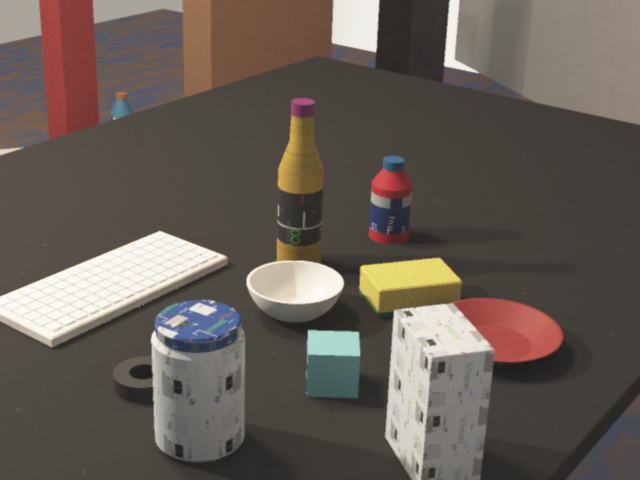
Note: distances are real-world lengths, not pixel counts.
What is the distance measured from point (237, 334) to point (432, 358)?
0.190 meters

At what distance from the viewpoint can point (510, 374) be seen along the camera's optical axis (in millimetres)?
1223

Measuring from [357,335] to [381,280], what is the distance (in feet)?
0.561

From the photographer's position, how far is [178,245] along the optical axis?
58.08 inches

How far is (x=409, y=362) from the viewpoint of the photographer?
1012 millimetres

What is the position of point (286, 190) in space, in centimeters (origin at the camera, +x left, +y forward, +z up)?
(4.4, 140.5, 6.5)

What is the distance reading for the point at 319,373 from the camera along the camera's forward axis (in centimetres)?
115.4

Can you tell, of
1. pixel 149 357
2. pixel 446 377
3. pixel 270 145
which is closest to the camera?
pixel 446 377

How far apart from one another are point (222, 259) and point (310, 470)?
46.7cm

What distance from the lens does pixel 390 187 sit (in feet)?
4.963

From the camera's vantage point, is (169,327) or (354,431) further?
(354,431)

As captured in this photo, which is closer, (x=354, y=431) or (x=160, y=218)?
(x=354, y=431)

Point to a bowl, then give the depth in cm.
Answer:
(294, 288), 137.6 cm

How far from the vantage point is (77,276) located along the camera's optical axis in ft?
4.525

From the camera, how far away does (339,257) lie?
1498 millimetres

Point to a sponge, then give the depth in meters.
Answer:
(408, 285), 1.334 meters

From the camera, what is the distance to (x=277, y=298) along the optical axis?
1.363 metres

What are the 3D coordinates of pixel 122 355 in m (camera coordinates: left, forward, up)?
(0.227, 1.233, -0.133)

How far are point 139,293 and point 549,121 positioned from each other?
3.504ft
